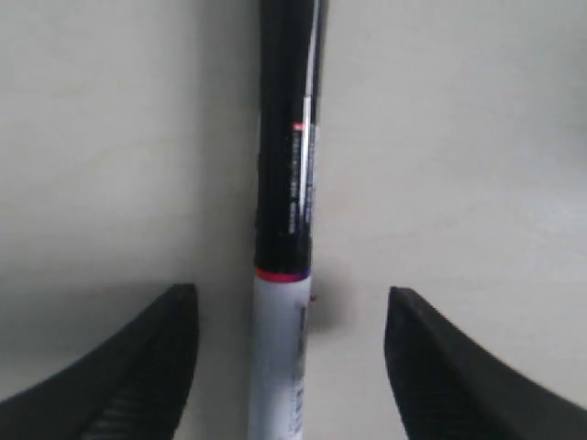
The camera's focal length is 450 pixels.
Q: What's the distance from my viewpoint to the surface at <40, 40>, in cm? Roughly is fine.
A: 10 cm
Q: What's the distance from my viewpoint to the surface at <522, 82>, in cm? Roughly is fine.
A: 12 cm
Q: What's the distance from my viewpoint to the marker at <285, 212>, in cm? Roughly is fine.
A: 11 cm
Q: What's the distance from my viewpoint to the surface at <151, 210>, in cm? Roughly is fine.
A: 12 cm
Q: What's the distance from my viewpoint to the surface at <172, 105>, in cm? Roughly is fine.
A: 11 cm
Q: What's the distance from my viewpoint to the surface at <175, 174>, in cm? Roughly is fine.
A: 11 cm
